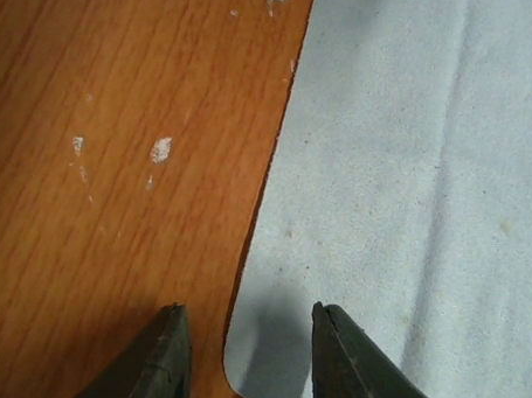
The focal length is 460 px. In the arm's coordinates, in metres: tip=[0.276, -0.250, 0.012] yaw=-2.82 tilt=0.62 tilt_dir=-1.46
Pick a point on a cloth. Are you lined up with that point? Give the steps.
Cloth: at (441, 203)
Spot straight below the gripper: (247, 330)
Gap right in the image ≈ 0.047 m
Gap up in the image ≈ 0.028 m
Image right, in the arm's axes = (cos(yaw), sin(yaw)) = (cos(-2.82), sin(-2.82)) = (-0.949, -0.316)
Image up, in the arm's axes = (-sin(yaw), cos(yaw)) = (0.316, -0.949)
Move = gap right × image right + gap up × image up = 0.047 × (-0.949, -0.316) + 0.028 × (0.316, -0.949) = (-0.036, -0.041) m
Target = tip + move = (0.276, -0.250) + (-0.036, -0.041) = (0.240, -0.291) m
Length of the move = √((-0.036)² + (-0.041)²) = 0.055 m
Lined up (within 0.02 m)? 0.055 ≥ 0.02, so no
